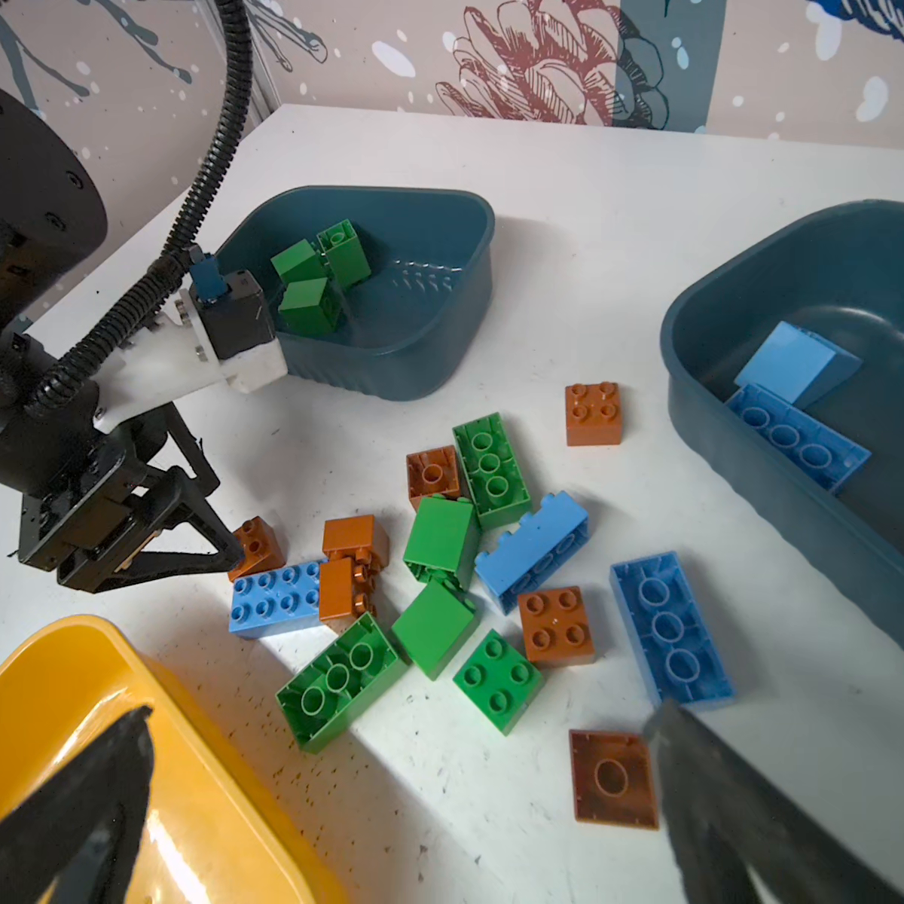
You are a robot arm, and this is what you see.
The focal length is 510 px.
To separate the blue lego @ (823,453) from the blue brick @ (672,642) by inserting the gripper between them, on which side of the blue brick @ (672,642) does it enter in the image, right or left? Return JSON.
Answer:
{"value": "right"}
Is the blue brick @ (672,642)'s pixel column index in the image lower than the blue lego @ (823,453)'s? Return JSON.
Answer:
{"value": "yes"}
